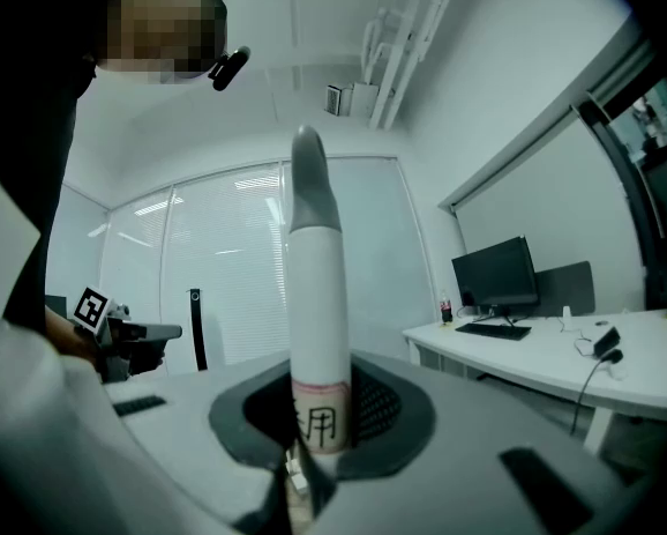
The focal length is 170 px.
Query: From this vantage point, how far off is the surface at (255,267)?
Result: 1.25 m.
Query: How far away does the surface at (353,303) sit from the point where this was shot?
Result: 1.26 m.
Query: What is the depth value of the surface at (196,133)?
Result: 1.40 m.
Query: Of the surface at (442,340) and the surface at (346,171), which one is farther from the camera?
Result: The surface at (346,171).
